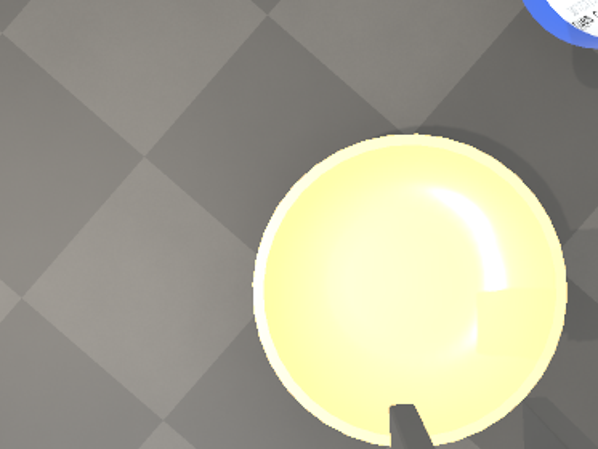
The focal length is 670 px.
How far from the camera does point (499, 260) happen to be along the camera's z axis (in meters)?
0.201

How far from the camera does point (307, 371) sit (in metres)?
0.197

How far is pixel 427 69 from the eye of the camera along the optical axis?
0.202 m

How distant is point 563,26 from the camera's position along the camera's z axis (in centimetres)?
19.0

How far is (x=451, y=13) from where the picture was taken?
0.656ft

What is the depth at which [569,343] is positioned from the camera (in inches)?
8.23
